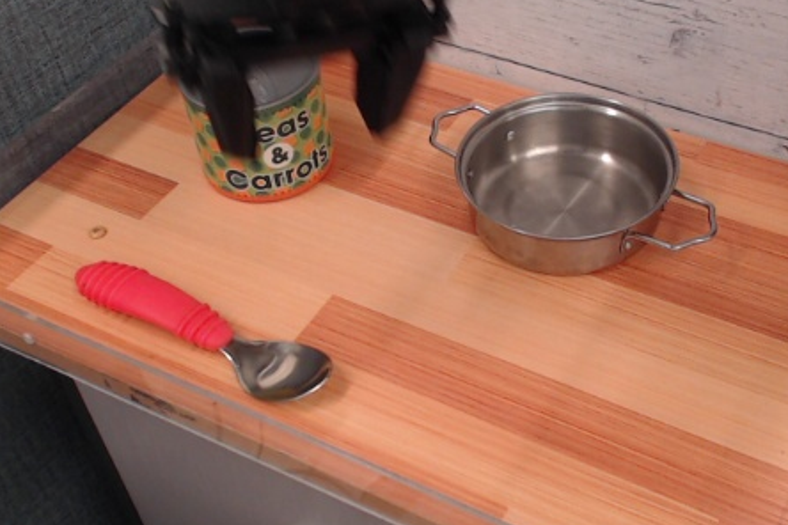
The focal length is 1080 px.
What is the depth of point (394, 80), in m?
0.394
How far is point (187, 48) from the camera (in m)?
0.359
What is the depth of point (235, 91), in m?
0.366
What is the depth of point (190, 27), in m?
0.368
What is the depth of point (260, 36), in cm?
37.0
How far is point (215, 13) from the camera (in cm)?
34.7
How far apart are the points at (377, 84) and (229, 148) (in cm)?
6.1
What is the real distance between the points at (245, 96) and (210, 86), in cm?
1.3
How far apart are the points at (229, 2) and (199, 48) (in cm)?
2.1
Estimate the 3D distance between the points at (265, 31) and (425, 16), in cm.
5.6
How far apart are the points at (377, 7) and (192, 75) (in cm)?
7.0
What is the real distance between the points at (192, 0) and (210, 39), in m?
0.014
